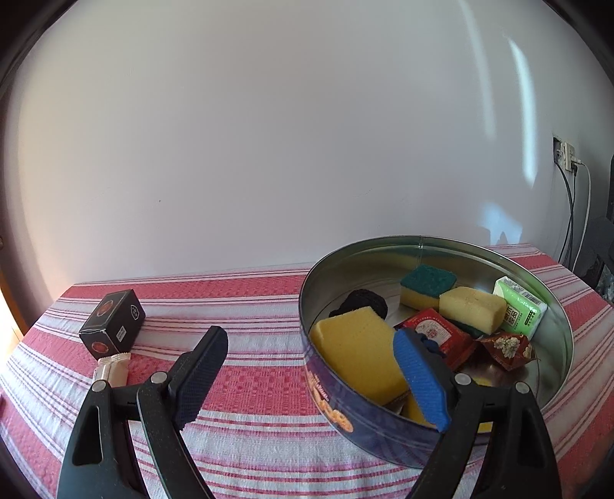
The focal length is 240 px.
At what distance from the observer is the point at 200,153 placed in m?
0.298

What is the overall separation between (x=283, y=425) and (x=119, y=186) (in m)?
0.437

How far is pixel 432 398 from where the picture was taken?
6.6 centimetres

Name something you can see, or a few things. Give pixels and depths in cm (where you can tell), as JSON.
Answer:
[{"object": "beige wrapped bar", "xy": [111, 368]}, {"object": "green-topped sponge", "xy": [427, 280], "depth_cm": 25.0}, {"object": "green packet", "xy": [520, 314]}, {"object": "black box", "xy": [113, 324], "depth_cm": 18.6}, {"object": "round metal tin", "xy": [552, 311]}]

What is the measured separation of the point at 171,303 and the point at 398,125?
0.433 meters

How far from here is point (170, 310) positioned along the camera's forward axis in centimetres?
28.4

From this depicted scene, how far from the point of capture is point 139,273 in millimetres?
376

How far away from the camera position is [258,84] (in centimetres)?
25.9

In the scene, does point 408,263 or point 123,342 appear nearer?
point 123,342

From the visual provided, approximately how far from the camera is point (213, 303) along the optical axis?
29.9 cm

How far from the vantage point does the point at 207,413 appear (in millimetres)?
152

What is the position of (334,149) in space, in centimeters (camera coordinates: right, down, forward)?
(3.7, -16.6, 31.3)

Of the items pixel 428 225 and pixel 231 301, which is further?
pixel 428 225

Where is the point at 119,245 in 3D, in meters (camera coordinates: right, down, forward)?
(-0.368, -0.037, 0.348)

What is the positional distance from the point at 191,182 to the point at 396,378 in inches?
14.20

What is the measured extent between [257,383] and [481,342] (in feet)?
0.674

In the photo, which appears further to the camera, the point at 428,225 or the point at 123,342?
the point at 428,225

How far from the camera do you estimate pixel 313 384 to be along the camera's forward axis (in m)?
0.150
